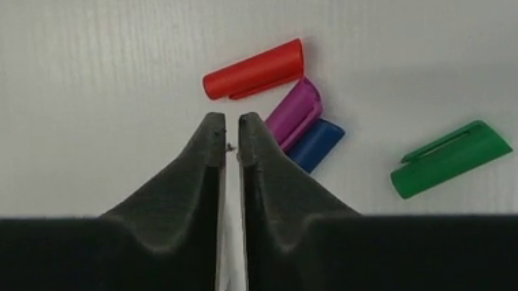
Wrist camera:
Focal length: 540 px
Q: Should a stitched panorama frame go on the right or left edge to reveal more space on the side of the gripper opposite the green cap located at column 474, row 145?
A: left
Q: Would shifting the gripper slightly leftward, as seen by the camera, bring it nearer to the green cap located at column 474, row 145?
A: no
